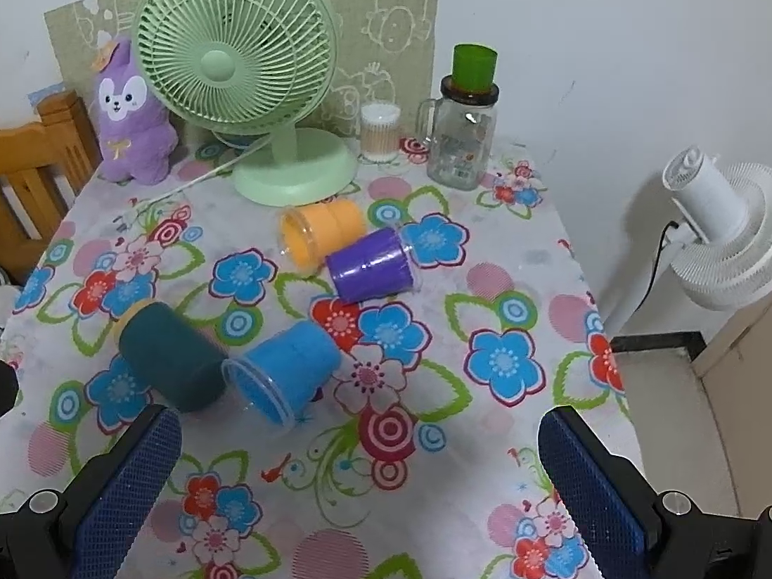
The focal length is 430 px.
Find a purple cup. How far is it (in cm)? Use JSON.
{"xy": [375, 266], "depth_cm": 40.6}
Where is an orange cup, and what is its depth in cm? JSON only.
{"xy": [313, 231], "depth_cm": 42.2}
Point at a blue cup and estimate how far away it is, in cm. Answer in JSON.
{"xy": [278, 377], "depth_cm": 31.2}
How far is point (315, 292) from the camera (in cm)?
45.4
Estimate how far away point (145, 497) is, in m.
0.086
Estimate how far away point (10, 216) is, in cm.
72.8
